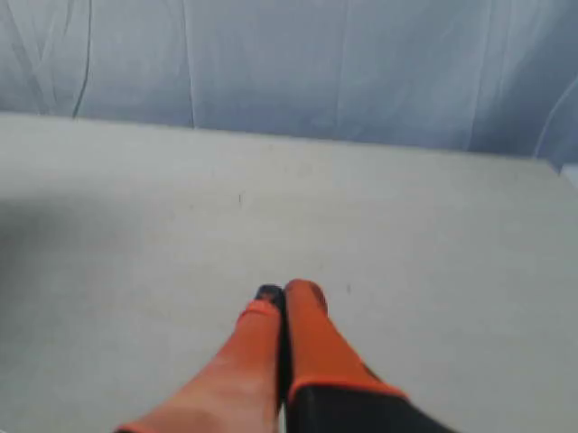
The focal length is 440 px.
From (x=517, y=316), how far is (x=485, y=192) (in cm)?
23.5

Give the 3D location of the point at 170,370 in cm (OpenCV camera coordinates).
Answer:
(-8.7, 12.8, 33.2)

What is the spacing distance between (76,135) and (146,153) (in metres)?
0.126

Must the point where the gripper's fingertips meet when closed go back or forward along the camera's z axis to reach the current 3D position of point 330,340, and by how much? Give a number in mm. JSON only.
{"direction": "back", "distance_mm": 33}

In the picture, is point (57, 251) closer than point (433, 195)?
Yes

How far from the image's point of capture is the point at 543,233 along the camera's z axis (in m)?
0.518

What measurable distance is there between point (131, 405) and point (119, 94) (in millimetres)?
594

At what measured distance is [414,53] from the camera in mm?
674

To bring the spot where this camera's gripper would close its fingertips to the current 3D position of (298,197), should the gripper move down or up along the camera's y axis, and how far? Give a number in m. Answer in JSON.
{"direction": "up", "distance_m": 0.033}

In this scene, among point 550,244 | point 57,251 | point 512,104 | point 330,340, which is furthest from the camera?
point 512,104

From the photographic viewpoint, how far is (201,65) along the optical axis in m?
0.728

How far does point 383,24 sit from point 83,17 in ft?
1.539

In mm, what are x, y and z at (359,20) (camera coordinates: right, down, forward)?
(107, -263, 661)

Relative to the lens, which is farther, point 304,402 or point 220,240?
point 220,240

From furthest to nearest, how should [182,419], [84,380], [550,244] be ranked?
1. [550,244]
2. [84,380]
3. [182,419]

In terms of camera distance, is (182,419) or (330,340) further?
(330,340)

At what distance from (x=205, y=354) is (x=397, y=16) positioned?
0.540 m

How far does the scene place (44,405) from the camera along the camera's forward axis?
0.992ft

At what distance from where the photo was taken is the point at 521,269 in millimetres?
458

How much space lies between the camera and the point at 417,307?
403mm

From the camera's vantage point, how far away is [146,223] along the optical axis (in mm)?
487

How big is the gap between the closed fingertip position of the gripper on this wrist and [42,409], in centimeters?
26.6

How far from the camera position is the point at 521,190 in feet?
1.991

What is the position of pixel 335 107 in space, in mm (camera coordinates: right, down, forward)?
(79, -149, 734)

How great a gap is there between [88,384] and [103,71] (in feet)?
1.908

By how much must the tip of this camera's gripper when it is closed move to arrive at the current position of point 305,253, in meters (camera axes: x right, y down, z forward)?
(0.019, 0.026, 0.339)

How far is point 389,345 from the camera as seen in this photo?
36.4cm
